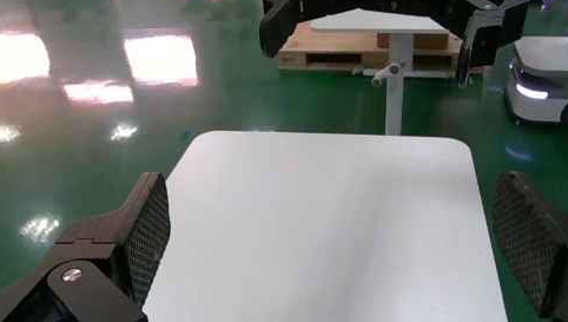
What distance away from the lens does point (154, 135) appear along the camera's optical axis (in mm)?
2958

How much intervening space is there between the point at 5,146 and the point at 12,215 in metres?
0.67

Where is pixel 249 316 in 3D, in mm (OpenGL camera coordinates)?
(-47, -209, -688)

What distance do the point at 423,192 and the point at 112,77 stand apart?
3101mm

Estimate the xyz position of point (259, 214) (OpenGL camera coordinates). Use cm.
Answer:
(-4.1, -9.0, -87.2)

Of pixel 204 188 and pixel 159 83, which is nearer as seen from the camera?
pixel 204 188

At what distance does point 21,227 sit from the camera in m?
2.36

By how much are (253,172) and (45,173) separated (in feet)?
6.82

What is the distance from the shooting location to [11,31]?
4.34 m

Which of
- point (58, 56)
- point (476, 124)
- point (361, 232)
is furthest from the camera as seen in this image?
point (58, 56)

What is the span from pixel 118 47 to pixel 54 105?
2.994ft

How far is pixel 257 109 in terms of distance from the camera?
3.17 m

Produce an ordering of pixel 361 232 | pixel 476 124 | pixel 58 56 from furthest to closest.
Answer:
1. pixel 58 56
2. pixel 476 124
3. pixel 361 232

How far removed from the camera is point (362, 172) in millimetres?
969

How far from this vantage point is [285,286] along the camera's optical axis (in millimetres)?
733

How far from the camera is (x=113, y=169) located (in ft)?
8.85

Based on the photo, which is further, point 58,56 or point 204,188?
point 58,56

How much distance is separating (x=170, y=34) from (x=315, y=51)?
1362 millimetres

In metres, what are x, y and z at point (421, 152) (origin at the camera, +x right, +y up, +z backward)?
(0.275, 0.017, -1.025)

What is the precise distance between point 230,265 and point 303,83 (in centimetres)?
278.5

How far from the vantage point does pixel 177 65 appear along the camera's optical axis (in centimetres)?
372.8

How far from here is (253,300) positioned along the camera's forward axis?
712 mm

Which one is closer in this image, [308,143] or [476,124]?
[308,143]
